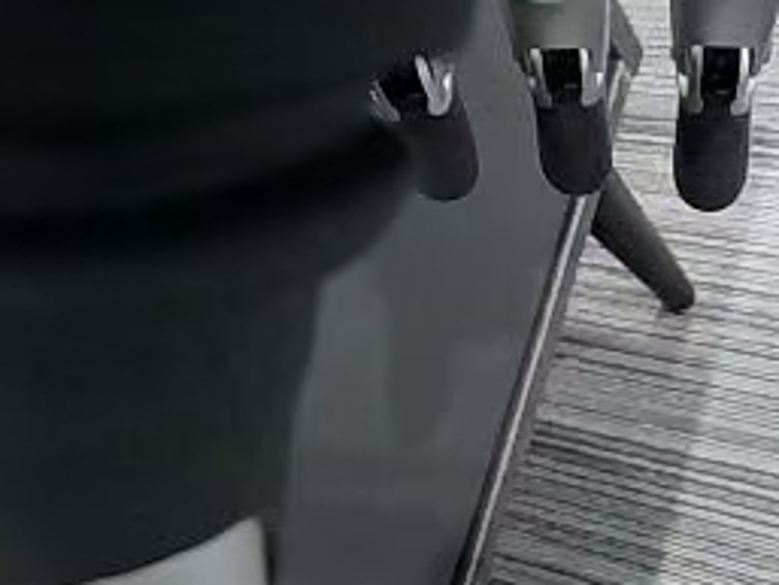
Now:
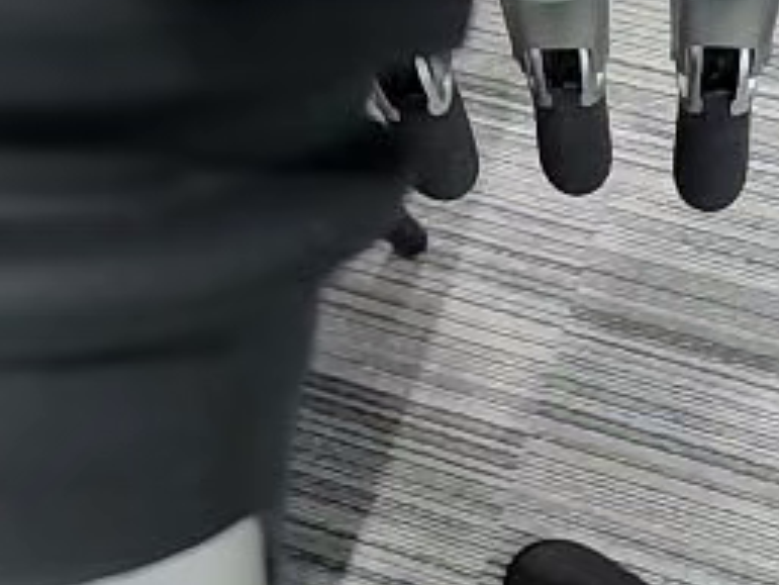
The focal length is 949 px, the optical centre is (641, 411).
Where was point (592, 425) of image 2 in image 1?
out of view
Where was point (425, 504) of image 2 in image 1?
[715, 560]
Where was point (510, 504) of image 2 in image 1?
out of view
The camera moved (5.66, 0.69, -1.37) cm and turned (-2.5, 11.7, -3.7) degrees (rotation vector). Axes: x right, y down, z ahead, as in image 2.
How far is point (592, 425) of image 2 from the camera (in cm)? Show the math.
In image 1: out of view, so can't triangulate
Depth by eye ≈ 61.1 cm
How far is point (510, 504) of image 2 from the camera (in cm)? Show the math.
In image 1: out of view, so can't triangulate
Depth by eye ≈ 60.5 cm
